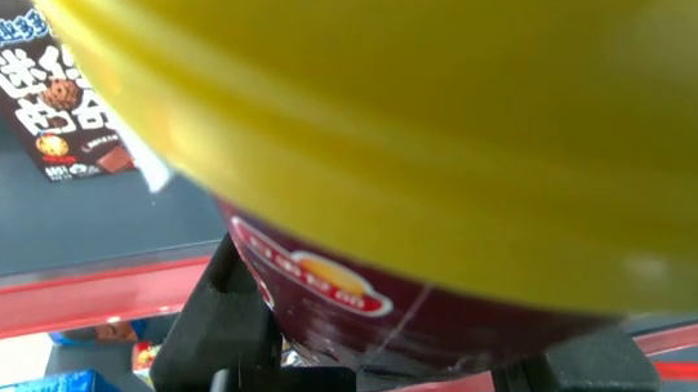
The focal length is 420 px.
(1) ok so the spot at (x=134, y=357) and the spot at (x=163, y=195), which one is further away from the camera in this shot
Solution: The spot at (x=134, y=357).
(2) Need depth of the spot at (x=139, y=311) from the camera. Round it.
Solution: 30 cm.
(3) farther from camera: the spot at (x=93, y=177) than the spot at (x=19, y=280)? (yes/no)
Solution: Yes.
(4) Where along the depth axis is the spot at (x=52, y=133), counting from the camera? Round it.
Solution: 30 cm.
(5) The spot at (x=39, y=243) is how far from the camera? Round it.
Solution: 30 cm.
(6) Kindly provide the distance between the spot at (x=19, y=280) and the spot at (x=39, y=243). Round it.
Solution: 3 cm.
